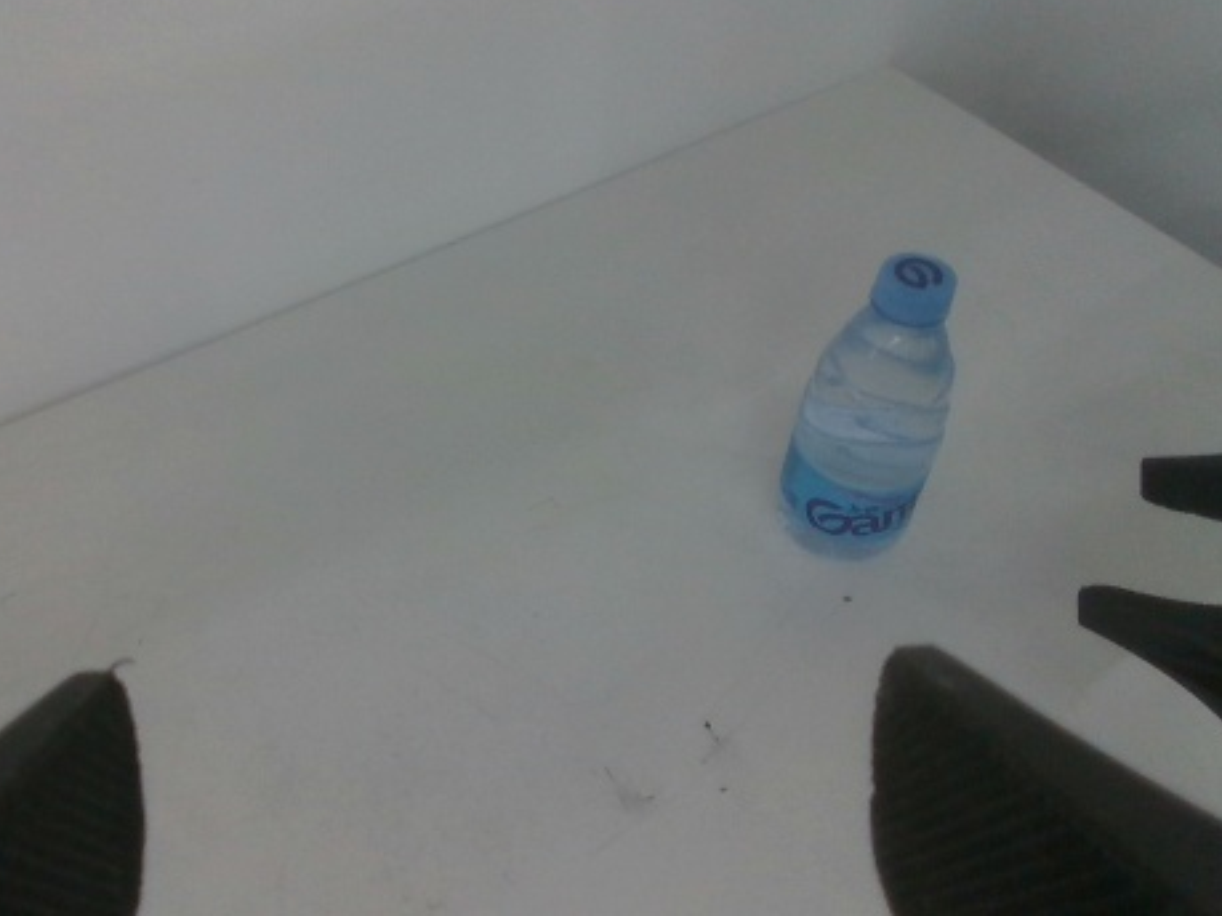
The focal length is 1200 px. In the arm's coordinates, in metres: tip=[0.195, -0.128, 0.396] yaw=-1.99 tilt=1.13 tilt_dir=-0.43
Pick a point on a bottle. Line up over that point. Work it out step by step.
Bottle: pixel (874, 408)
Where the gripper would land: below the image
Gap right in the image ≈ 0.169 m
Gap up in the image ≈ 0.296 m
Image right, in the arm's axes = (cos(yaw), sin(yaw)) = (cos(-1.99), sin(-1.99)) = (-0.407, -0.913)
Image up, in the arm's axes = (-sin(yaw), cos(yaw)) = (0.913, -0.407)
Move = gap right × image right + gap up × image up = 0.169 × (-0.407, -0.913) + 0.296 × (0.913, -0.407) = (0.201, -0.275) m
Goal = tip + move = (0.195, -0.128) + (0.201, -0.275) = (0.396, -0.403) m
Length of the move = √(0.201² + (-0.275)²) = 0.341 m
Lined up before the move (within 0.02 m)? 0.341 ≥ 0.02, so no
